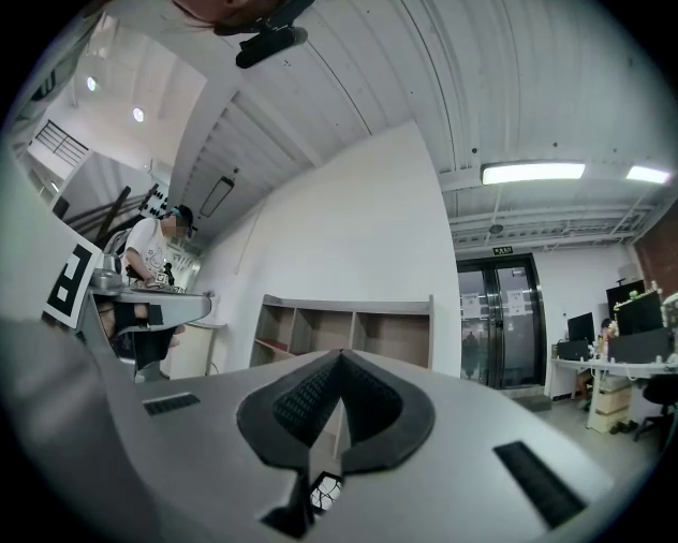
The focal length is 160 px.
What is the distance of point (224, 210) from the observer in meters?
2.638

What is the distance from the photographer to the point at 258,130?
130.1 cm

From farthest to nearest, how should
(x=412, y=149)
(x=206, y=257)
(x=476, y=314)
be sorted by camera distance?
(x=206, y=257)
(x=476, y=314)
(x=412, y=149)

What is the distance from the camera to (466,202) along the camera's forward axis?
5.807 ft

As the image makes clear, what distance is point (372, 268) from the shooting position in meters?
0.749

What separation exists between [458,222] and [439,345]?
224.1 centimetres

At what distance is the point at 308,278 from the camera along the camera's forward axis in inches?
38.12

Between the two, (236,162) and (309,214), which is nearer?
(309,214)

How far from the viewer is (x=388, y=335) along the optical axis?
593 millimetres

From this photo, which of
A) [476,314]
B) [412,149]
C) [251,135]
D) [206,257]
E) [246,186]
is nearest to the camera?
[412,149]

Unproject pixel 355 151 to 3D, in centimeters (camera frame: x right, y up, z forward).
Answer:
(15.0, 110.7, 128.8)

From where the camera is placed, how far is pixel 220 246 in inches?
108.28

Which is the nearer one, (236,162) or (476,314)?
(236,162)

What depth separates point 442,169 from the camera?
145.6 cm

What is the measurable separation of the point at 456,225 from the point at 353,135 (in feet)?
6.110

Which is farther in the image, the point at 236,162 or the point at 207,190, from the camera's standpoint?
the point at 207,190

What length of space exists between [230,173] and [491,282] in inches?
187.16

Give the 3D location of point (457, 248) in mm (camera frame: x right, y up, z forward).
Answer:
(2191, 425, 2572)

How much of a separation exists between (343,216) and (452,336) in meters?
0.869

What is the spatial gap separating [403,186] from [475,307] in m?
2.918

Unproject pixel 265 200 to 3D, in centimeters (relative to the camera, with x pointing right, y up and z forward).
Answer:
(-107.6, 104.0, 213.6)

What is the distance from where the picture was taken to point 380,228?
0.814 m

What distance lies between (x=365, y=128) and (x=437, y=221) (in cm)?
130.4
